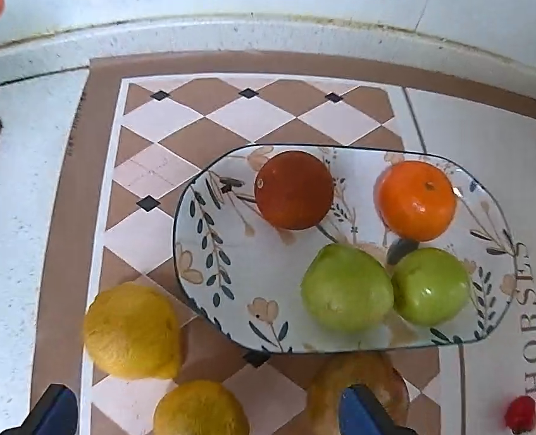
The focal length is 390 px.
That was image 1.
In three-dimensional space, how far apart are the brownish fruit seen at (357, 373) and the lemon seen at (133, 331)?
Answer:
5.2 inches
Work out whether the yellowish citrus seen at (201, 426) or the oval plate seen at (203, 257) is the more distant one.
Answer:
The oval plate
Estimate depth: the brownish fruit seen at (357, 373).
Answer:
8.2 inches
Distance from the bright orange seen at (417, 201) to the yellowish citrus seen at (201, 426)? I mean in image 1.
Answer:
8.2 inches
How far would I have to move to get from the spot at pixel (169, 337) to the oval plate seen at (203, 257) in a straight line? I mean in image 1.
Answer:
2.8 inches
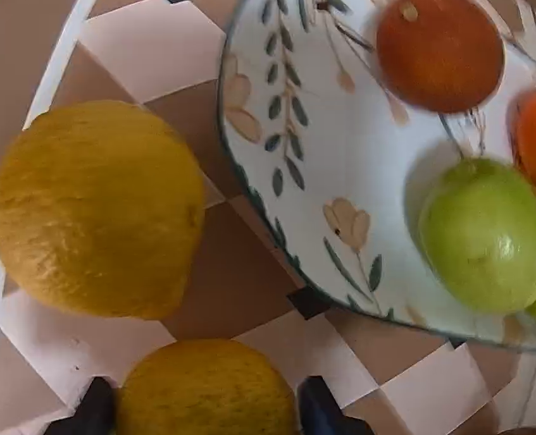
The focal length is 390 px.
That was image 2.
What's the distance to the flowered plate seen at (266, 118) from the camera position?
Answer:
5.4 inches
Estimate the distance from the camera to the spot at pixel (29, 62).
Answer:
5.2 inches
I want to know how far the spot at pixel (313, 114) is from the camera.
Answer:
6.0 inches
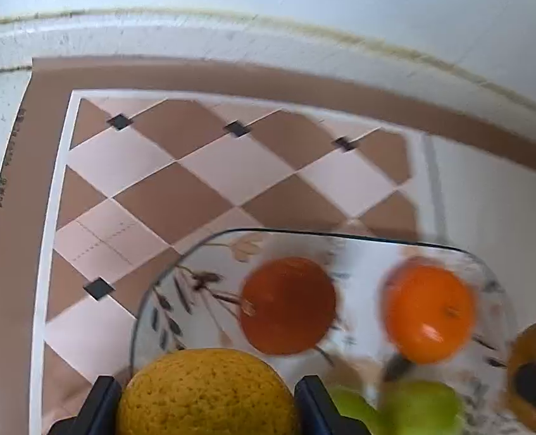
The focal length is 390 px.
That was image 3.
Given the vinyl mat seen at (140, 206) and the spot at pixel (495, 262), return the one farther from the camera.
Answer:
The spot at pixel (495, 262)
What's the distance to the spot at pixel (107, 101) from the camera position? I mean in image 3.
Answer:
10.4 inches
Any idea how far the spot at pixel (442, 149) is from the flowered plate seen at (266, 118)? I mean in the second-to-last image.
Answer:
3.5 inches
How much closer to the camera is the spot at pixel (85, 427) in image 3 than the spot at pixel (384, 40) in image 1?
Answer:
12.0 inches
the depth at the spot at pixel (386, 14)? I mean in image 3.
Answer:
10.0 inches
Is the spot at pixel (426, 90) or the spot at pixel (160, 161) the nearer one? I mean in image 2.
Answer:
The spot at pixel (160, 161)
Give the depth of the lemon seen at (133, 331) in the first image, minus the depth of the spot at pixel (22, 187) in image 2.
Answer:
5.1 inches
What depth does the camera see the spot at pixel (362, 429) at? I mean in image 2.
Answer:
3.4 inches
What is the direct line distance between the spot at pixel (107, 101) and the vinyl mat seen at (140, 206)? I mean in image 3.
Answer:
3.6 inches
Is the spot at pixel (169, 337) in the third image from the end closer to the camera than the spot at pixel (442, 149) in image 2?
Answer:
No
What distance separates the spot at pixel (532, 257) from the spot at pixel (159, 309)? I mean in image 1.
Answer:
13.7 inches
